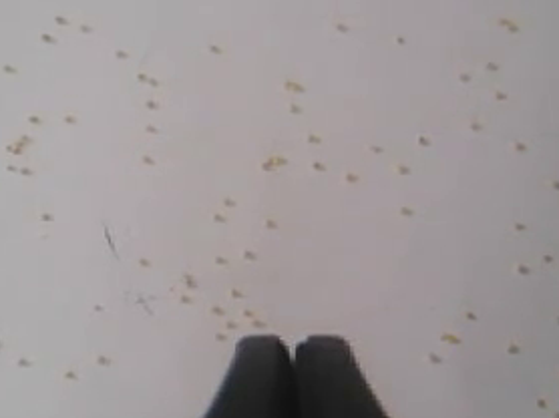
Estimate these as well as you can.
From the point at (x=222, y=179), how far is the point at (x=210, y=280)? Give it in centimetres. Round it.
2 cm

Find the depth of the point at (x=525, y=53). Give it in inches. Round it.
9 in

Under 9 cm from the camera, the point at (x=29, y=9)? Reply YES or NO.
NO

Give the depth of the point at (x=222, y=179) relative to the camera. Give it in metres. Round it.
0.22 m

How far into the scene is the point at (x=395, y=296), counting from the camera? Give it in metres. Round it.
0.22 m

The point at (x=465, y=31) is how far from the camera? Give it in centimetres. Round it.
22 cm

